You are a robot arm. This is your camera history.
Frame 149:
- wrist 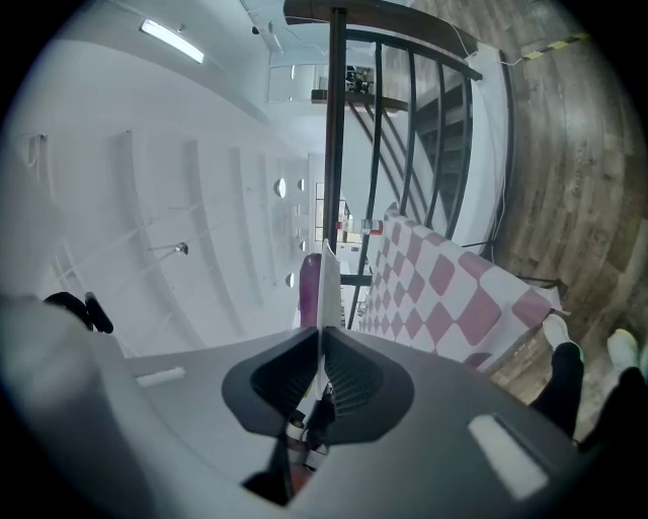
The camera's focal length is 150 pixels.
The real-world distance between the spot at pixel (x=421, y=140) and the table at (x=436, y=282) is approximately 2.46 m.
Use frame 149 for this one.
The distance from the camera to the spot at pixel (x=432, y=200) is 0.76 m.
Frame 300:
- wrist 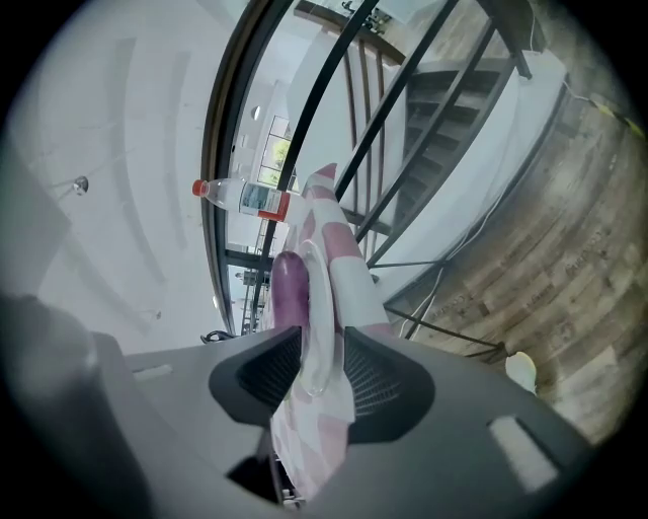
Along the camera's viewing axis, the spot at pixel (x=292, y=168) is 0.41 m out.
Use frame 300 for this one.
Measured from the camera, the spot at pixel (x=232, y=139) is 0.31 m away.
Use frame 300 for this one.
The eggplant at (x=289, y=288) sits 0.18 m from the camera.
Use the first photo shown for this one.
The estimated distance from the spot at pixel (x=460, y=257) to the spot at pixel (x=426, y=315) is 0.19 m.
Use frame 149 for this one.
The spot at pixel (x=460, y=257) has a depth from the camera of 0.26 m.
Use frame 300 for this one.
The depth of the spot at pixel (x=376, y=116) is 0.34 m.
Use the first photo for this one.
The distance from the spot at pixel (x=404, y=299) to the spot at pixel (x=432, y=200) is 0.64 m.
